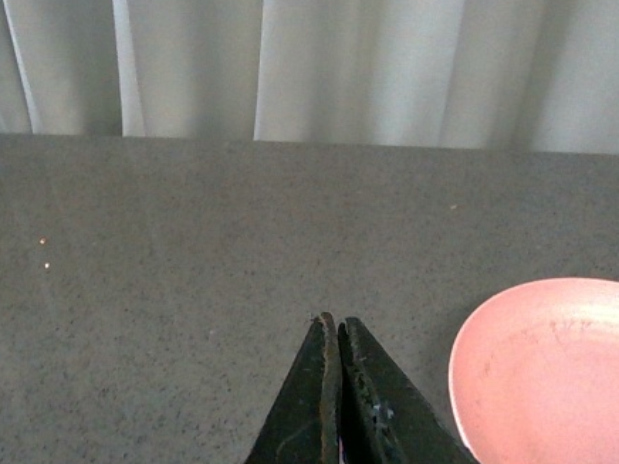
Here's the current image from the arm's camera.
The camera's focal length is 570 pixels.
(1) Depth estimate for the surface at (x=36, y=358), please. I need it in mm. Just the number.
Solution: 381
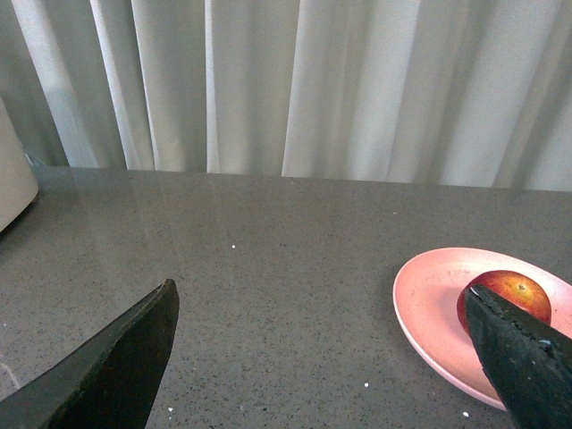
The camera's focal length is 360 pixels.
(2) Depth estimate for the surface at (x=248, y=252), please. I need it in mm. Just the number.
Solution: 514
